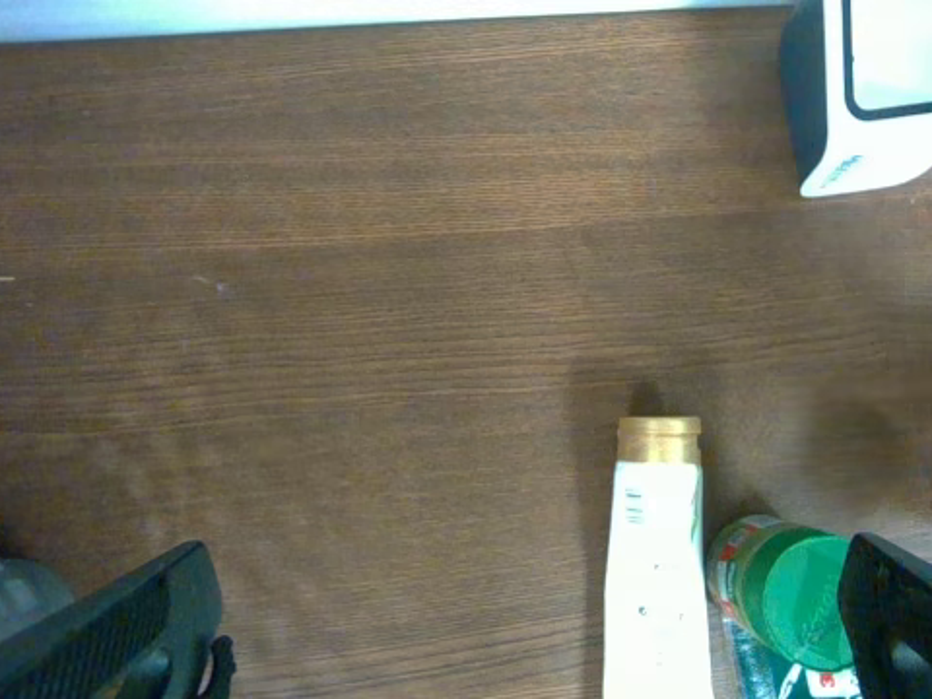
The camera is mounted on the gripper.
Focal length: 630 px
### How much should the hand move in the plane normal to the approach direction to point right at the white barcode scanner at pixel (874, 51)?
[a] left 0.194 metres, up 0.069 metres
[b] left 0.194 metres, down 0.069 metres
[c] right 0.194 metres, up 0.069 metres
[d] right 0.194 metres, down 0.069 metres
[c]

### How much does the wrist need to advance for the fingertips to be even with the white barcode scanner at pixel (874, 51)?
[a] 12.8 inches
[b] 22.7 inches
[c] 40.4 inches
[a]

